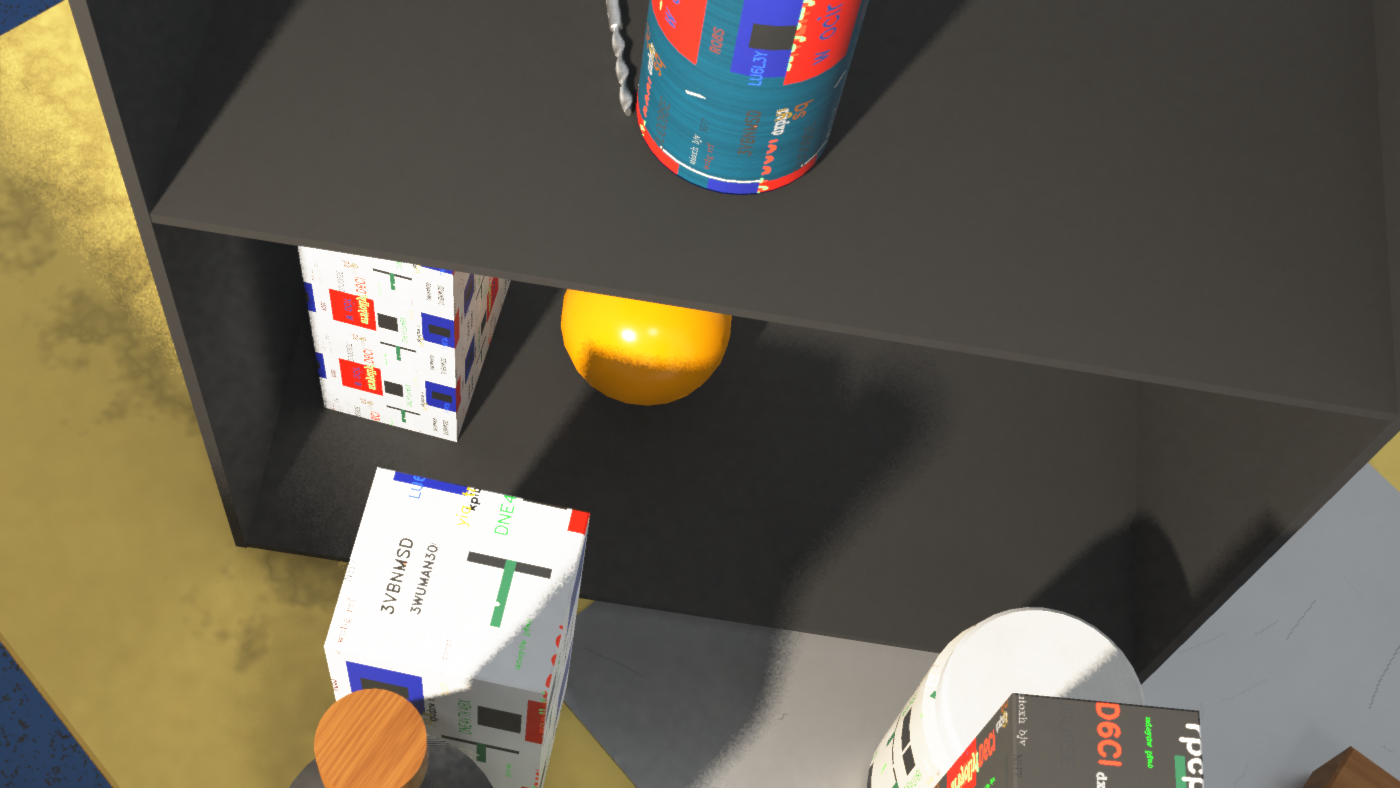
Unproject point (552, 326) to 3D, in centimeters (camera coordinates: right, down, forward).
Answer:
(-7.2, -3.3, 89.5)

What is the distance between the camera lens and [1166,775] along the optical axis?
51.7 centimetres

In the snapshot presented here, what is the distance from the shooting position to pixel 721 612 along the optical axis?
0.838 m

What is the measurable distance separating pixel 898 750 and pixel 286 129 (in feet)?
1.133

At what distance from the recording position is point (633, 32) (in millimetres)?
639

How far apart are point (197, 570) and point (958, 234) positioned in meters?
0.400

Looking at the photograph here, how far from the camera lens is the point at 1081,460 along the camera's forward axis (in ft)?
2.930

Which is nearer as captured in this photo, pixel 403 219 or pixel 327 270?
pixel 403 219

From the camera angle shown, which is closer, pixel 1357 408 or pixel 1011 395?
pixel 1357 408

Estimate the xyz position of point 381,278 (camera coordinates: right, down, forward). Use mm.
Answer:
(-128, -46, 742)

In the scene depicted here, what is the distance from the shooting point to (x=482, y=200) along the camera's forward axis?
1.973ft

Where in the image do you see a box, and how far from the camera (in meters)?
(464,616), 0.624 meters

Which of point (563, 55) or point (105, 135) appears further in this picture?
point (105, 135)

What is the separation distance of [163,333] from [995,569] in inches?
16.11

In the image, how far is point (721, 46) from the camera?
0.542 m

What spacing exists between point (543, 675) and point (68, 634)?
29.5 centimetres

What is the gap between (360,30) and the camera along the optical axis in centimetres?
62.7

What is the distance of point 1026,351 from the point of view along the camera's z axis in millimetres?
598
